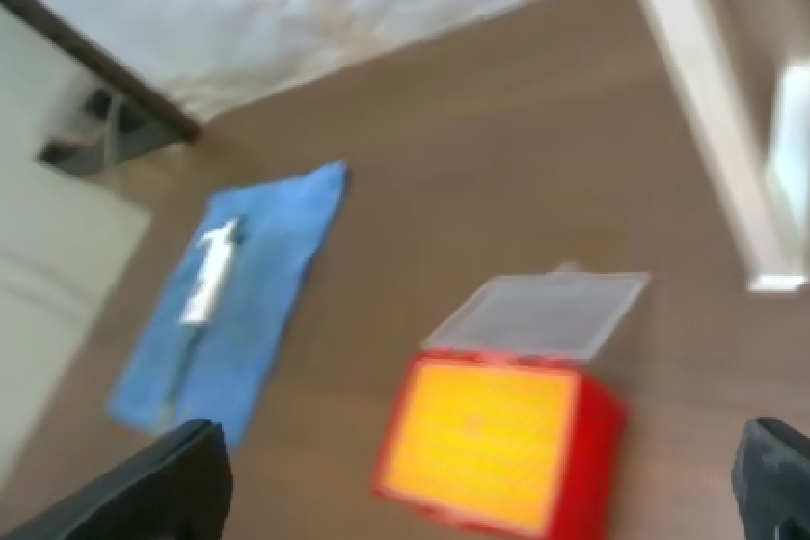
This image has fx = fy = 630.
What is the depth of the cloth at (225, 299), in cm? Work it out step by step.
Real size ≈ 29.8 cm
Edge pixels: (174, 425), (274, 184)
Size in pixels = √((274 − 174)² + (425 − 184)²) = 261 px
Distance = focal length × real size ÷ size in pixels = 630 × 29.8 ÷ 261 = 71.9 cm
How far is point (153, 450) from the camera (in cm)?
8.7
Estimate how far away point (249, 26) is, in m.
0.85
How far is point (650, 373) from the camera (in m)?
0.36
